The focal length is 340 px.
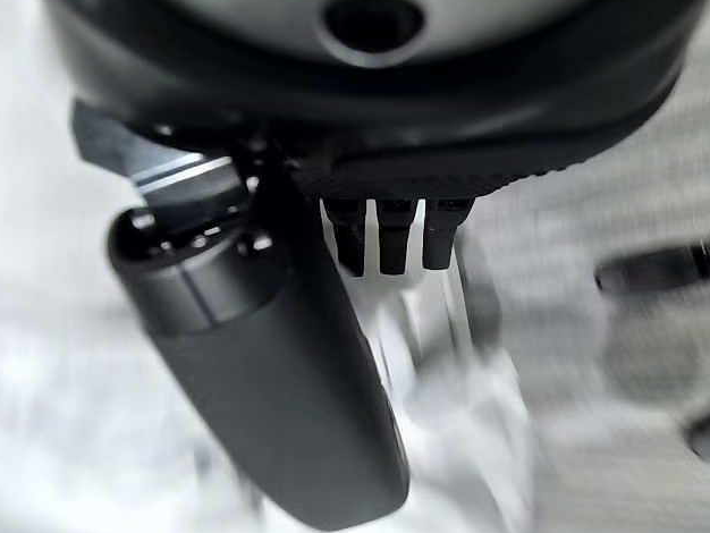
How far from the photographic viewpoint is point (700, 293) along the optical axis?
482mm

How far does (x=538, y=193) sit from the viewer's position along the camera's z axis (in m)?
0.57

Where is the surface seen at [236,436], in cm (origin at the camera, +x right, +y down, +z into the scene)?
(-3.1, 4.4, 8.7)

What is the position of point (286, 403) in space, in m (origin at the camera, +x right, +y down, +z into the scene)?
(-0.017, 0.034, 0.084)

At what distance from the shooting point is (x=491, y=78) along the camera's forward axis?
5.6 centimetres

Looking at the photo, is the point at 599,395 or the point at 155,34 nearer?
the point at 155,34

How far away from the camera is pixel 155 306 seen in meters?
0.07

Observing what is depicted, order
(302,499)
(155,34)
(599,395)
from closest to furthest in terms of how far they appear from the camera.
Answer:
(155,34) < (302,499) < (599,395)

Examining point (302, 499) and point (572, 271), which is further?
point (572, 271)

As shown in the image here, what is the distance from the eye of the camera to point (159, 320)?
0.223ft

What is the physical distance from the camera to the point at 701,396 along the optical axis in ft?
1.59

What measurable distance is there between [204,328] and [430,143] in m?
0.06

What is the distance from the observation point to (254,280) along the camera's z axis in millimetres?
68

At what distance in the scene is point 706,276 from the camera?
437 millimetres

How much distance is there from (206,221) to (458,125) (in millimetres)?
50

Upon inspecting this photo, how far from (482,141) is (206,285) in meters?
0.06

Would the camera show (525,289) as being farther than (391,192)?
Yes

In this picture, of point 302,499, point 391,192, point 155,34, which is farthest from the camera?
point 302,499

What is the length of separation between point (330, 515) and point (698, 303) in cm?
62.2

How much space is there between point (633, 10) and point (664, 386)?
0.65 m

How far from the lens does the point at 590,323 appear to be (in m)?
0.54

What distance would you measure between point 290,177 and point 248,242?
1.7 cm

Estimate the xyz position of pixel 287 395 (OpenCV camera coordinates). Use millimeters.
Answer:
(-16, 31, 82)
